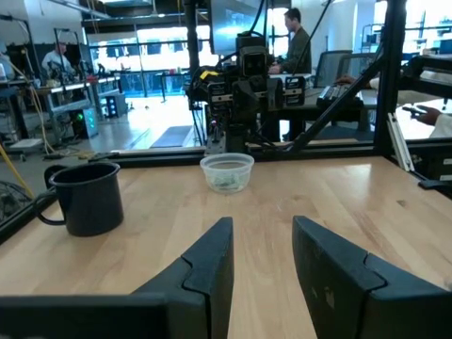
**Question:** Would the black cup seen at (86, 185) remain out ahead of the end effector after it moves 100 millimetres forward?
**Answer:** Yes.

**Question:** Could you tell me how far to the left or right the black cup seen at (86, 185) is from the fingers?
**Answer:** 221 millimetres to the left.

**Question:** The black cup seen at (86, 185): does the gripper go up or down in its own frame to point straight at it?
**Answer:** Down.

